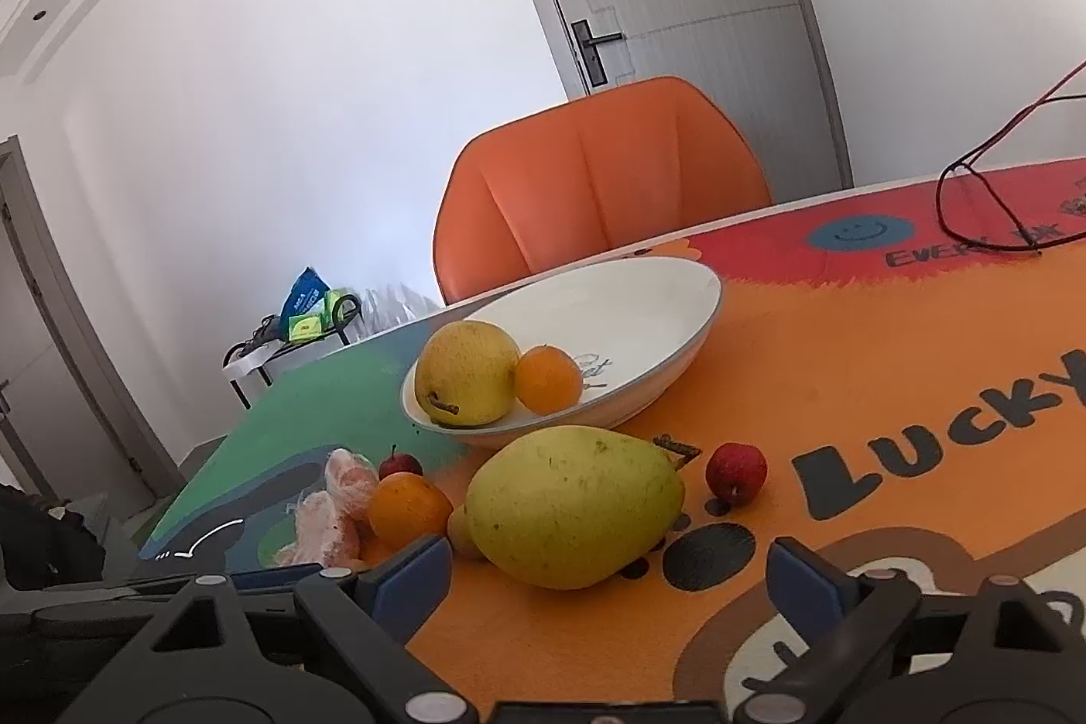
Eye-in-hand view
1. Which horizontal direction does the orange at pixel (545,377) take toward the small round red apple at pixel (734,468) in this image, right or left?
right
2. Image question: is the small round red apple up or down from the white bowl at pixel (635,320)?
down
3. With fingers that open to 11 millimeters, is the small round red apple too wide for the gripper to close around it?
yep
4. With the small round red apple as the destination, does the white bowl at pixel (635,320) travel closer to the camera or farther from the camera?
closer
